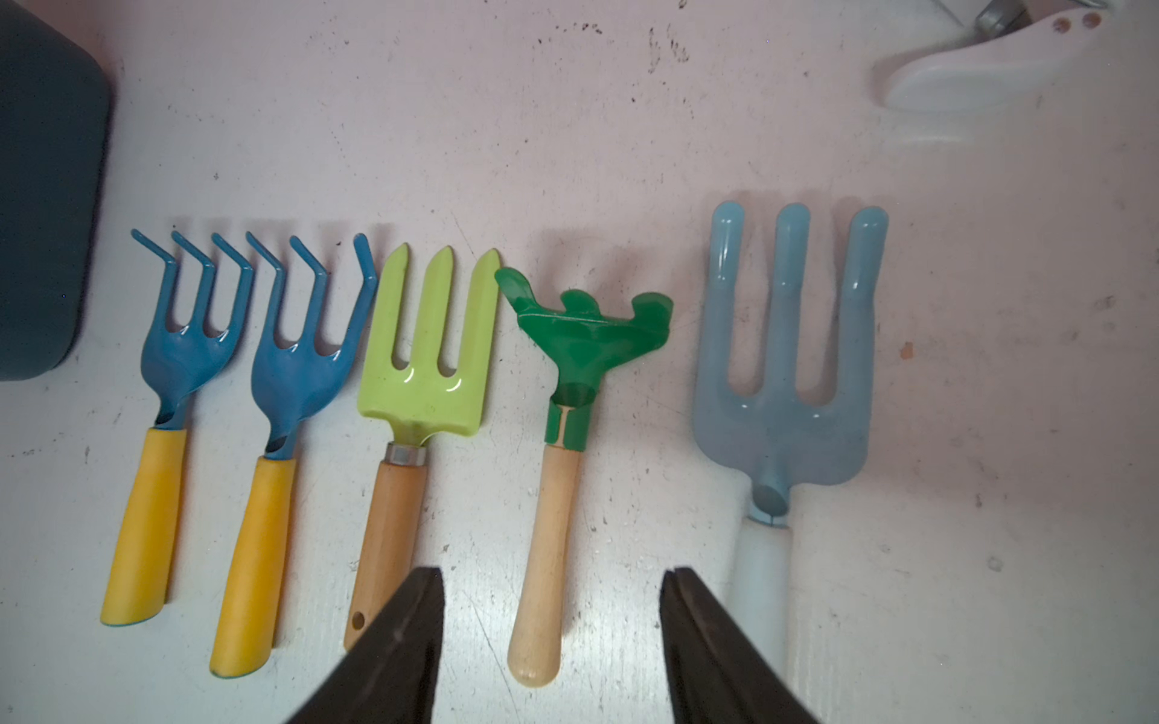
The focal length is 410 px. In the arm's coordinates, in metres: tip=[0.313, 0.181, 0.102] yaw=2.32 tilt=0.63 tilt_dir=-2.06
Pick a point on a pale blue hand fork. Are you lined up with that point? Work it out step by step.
Pale blue hand fork: at (770, 435)
Spot straight below the gripper: (613, 508)
Gap right in the image ≈ 0.065 m
Gap up in the image ≈ 0.031 m
Image right, in the arm's axes = (cos(yaw), sin(yaw)) = (cos(2.32), sin(2.32)) = (-0.681, 0.732)
Image up, in the arm's axes = (-sin(yaw), cos(yaw)) = (-0.732, -0.681)
Move = gap right × image right + gap up × image up = 0.065 × (-0.681, 0.732) + 0.031 × (-0.732, -0.681) = (-0.067, 0.026) m
Goal = tip + move = (0.313, 0.181) + (-0.067, 0.026) = (0.246, 0.207) m
Distance to move = √((-0.067)² + 0.026²) = 0.072 m
Lined up (within 0.02 m)? 0.072 ≥ 0.02, so no
